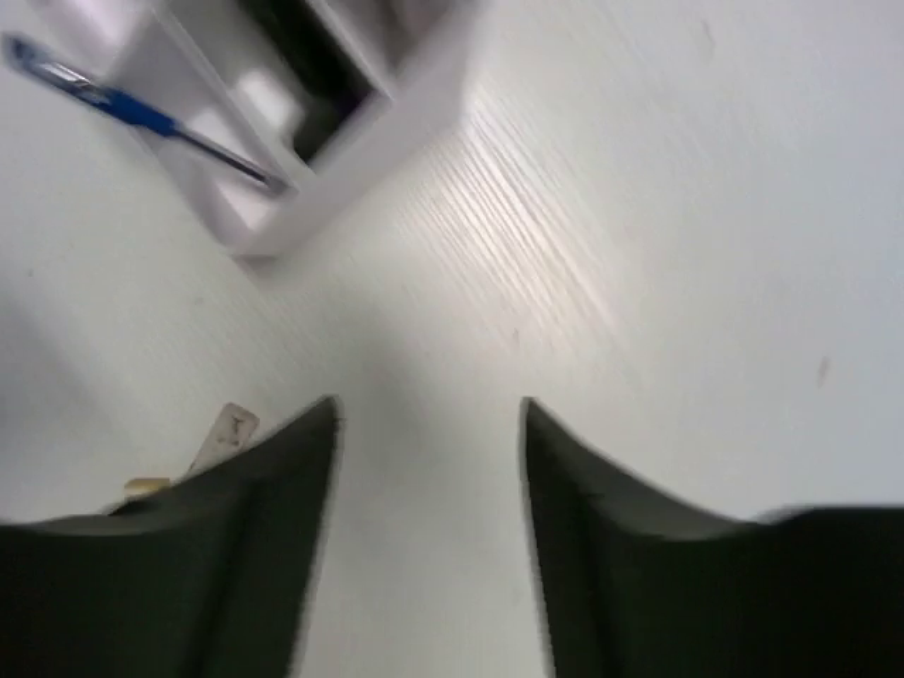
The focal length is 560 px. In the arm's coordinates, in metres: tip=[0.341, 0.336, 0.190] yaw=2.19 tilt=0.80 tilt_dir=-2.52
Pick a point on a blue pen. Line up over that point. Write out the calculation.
Blue pen: at (117, 106)
Going straight down, the gripper lands at: (442, 350)
Offset right in the image ≈ -0.145 m
Offset up in the image ≈ 0.114 m
Image right, in the arm's axes = (cos(yaw), sin(yaw)) = (cos(2.19), sin(2.19)) = (-0.580, 0.814)
Image up, in the arm's axes = (-sin(yaw), cos(yaw)) = (-0.814, -0.580)
Move = offset right × image right + offset up × image up = -0.145 × (-0.580, 0.814) + 0.114 × (-0.814, -0.580) = (-0.009, -0.184) m
Goal = tip + move = (0.341, 0.336) + (-0.009, -0.184) = (0.332, 0.152) m
Distance to move = √((-0.009)² + (-0.184)²) = 0.184 m
Already lined up (within 0.02 m)? 0.184 ≥ 0.02, so no
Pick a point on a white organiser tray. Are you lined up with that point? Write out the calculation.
White organiser tray: at (167, 64)
Going straight down, the gripper lands at: (442, 350)
Offset right in the image ≈ -0.134 m
Offset up in the image ≈ 0.142 m
Image right, in the arm's axes = (cos(yaw), sin(yaw)) = (cos(2.19), sin(2.19)) = (-0.580, 0.814)
Image up, in the arm's axes = (-sin(yaw), cos(yaw)) = (-0.814, -0.580)
Move = offset right × image right + offset up × image up = -0.134 × (-0.580, 0.814) + 0.142 × (-0.814, -0.580) = (-0.038, -0.191) m
Goal = tip + move = (0.341, 0.336) + (-0.038, -0.191) = (0.303, 0.145) m
Distance to move = √((-0.038)² + (-0.191)²) = 0.195 m
Lined up (within 0.02 m)? 0.195 ≥ 0.02, so no
